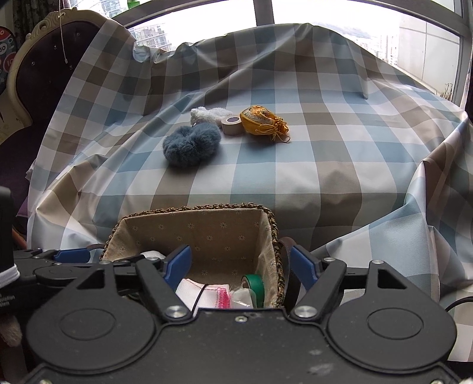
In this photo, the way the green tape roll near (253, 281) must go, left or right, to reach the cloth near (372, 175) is right.
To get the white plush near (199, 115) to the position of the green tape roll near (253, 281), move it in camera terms 4 inches to the right, 10 inches down and 6 inches back.
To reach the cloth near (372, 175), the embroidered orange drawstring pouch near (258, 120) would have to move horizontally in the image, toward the right.
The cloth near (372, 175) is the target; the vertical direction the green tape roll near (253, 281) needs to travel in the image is up.
